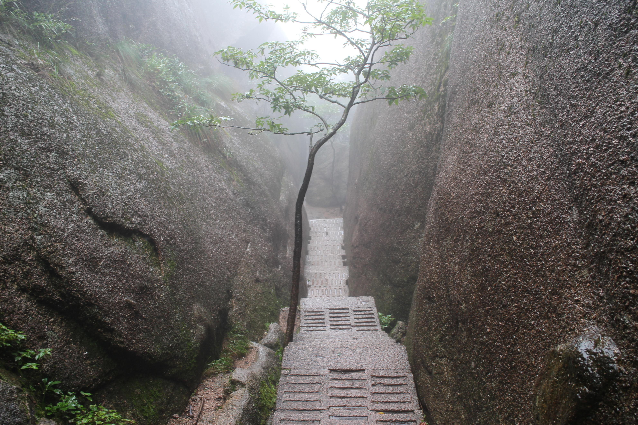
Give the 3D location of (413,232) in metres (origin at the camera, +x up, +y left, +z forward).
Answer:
(-0.35, -1.69, 5.45)

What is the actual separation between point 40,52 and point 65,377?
4.10 metres

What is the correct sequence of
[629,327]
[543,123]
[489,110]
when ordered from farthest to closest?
[489,110] > [543,123] > [629,327]

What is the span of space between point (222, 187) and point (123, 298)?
132 inches

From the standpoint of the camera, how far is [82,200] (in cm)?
319

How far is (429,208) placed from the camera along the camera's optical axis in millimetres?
4121

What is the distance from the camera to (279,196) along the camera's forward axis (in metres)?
9.66

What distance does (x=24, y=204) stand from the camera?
8.87 feet

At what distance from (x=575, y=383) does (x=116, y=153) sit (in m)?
4.82

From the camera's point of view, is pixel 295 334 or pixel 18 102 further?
pixel 295 334

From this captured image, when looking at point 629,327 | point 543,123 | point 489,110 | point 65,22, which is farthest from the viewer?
point 65,22

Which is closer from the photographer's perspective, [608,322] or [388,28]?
[608,322]

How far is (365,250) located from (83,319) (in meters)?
6.11

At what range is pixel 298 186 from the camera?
50.3ft

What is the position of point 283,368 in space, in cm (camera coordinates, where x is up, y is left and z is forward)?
(-198, 45, 387)

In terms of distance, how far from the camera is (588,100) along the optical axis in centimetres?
170

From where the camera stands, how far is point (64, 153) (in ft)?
10.7

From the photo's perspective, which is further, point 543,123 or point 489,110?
point 489,110

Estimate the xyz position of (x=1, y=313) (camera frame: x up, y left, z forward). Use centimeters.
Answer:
(-77, 241, 231)

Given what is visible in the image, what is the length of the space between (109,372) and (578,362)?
354 cm

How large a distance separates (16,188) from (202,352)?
2.60 meters

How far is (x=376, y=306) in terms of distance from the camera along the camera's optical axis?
636cm

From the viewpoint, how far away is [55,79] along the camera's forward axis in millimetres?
3902
